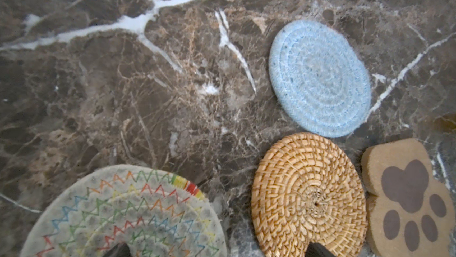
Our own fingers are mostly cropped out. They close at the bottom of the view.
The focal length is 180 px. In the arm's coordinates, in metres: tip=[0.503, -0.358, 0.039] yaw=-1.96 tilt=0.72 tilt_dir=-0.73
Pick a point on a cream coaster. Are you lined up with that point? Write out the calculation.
Cream coaster: at (120, 227)
Spot straight below the gripper: (210, 247)
Error right in the image ~ -0.050 m
Error up in the image ~ 0.014 m
Image right, in the arm's axes = (cos(yaw), sin(yaw)) = (cos(-1.96), sin(-1.96)) = (-0.379, -0.925)
Image up, in the arm's axes = (-sin(yaw), cos(yaw)) = (0.925, -0.379)
Move = error right * image right + error up * image up = -0.050 * (-0.379, -0.925) + 0.014 * (0.925, -0.379) = (0.032, 0.041) m
New position = tip + move = (0.503, -0.358) + (0.032, 0.041) = (0.535, -0.317) m
Length of the move = sqrt(0.032**2 + 0.041**2) = 0.052 m
Lined up (within 0.02 m)? 0.052 >= 0.02, so no
